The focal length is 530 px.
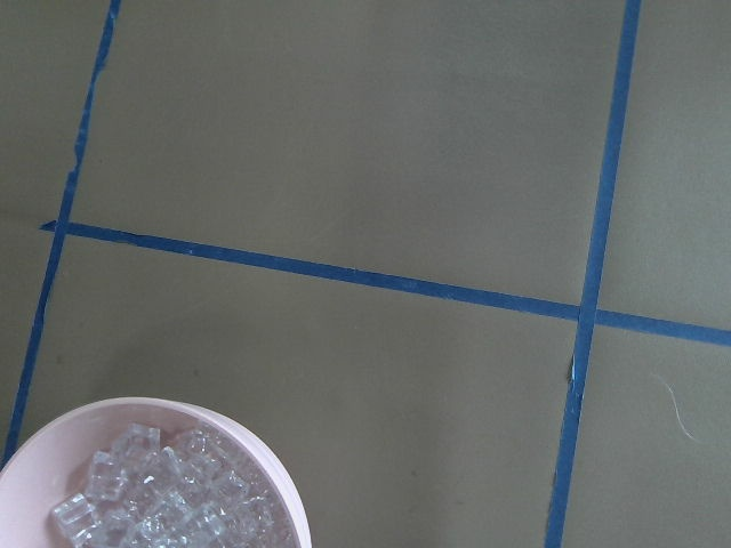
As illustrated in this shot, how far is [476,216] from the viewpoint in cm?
37.5

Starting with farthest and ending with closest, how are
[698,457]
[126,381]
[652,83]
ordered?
[126,381] > [652,83] > [698,457]

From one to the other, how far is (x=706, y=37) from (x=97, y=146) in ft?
1.512

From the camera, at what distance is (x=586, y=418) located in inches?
13.77

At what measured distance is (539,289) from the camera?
363 millimetres

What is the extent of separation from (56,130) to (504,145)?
0.358 m

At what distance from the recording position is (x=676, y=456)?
340mm

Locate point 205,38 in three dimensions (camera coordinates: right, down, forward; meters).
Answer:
(-0.129, -0.187, 0.421)

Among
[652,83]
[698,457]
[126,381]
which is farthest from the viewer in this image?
[126,381]

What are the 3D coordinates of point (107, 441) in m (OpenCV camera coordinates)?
(-0.173, 0.113, 0.352)

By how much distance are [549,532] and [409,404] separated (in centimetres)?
12.2

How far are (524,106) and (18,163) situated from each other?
40.5 centimetres

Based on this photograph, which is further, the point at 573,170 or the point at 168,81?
the point at 168,81

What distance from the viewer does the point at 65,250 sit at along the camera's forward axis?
0.420 metres

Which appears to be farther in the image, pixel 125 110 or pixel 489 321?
pixel 125 110

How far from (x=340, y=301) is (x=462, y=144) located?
144mm

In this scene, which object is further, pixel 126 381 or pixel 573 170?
pixel 126 381

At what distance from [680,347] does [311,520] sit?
0.902ft

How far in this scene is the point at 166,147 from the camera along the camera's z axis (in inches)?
16.38

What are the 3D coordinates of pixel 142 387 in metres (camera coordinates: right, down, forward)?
(-0.169, 0.087, 0.398)

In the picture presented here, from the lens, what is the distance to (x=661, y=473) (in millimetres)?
340

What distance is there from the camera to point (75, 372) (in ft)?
1.337

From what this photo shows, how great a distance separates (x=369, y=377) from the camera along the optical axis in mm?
374
